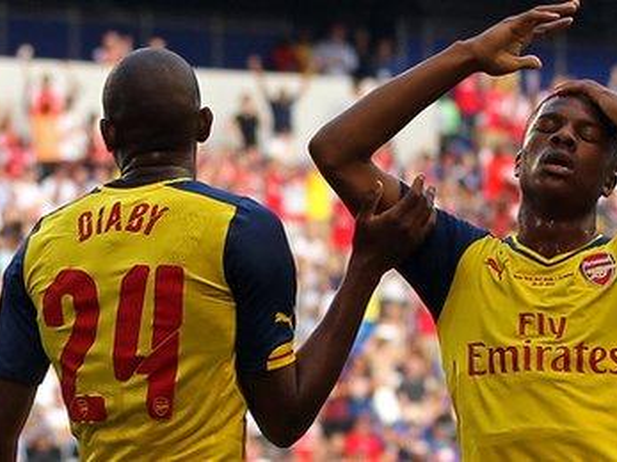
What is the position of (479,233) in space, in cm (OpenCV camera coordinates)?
(47, 1, 639)

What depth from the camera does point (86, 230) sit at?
544 cm

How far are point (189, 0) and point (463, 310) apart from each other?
86.4 feet

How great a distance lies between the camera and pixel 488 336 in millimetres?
6120

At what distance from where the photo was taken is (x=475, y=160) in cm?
2748

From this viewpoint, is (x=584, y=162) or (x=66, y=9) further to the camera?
(x=66, y=9)

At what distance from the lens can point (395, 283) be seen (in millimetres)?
23393

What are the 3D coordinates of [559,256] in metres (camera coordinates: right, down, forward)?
(0.68, 0.07, 6.24)

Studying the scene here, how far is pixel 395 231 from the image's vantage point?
5.84 metres

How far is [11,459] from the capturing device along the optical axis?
5590 mm

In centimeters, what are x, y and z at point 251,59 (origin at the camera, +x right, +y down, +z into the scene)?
(-77, -232, 3124)

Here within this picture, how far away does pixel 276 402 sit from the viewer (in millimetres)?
5374

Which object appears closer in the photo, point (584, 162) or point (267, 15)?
point (584, 162)

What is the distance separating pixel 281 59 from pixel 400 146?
2959mm

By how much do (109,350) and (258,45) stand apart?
89.1ft

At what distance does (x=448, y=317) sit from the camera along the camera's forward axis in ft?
20.6

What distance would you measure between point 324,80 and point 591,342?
23266 millimetres

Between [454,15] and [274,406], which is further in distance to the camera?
[454,15]

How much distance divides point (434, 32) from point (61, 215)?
28.1 metres

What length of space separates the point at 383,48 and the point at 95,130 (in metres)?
7.02

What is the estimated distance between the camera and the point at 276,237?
533cm
